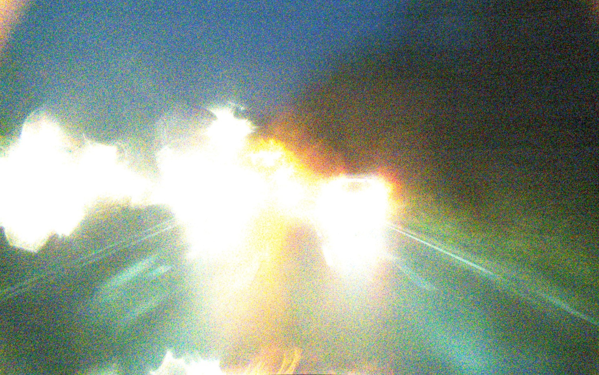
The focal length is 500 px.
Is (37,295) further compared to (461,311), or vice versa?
(37,295)

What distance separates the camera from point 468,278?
8.81 metres

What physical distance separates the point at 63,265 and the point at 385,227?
9.73 m

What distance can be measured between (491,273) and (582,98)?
991 cm

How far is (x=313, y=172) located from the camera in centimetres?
1627

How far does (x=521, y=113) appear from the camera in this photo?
62.8 ft

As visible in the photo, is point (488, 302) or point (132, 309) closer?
point (132, 309)

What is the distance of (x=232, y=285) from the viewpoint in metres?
7.96

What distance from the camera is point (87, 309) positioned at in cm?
658

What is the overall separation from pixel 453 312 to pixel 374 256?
31.8 feet

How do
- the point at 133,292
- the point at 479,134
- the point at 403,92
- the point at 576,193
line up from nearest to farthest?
the point at 133,292, the point at 576,193, the point at 479,134, the point at 403,92

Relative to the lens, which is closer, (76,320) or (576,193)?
(76,320)

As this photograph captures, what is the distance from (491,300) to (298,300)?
2.72 metres

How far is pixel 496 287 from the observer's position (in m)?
8.24

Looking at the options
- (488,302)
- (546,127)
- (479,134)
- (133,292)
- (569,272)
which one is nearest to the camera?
(488,302)

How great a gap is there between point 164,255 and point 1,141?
1870cm

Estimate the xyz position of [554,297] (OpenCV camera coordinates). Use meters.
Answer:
(3.72, 1.52, 7.30)

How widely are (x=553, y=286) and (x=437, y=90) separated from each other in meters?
27.8

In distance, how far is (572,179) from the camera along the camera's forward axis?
16.9 metres

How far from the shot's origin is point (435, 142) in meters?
34.0

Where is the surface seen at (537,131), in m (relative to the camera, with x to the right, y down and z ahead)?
(9.84, -2.19, 20.74)

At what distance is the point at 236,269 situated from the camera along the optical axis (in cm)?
955

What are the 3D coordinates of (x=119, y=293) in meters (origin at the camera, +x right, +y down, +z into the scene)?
(-2.62, 1.47, 7.37)
